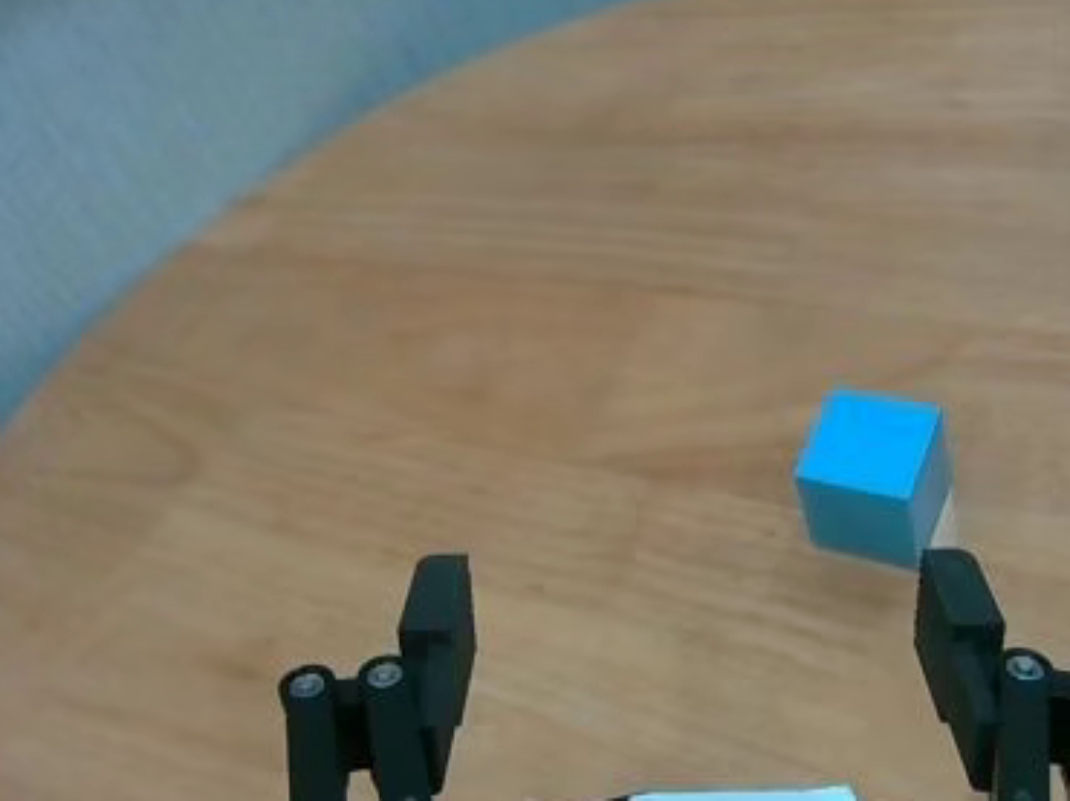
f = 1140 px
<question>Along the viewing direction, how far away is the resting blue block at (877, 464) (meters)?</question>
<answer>roughly 0.281 m</answer>
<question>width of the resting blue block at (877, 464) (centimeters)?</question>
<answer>roughly 4.0 cm</answer>
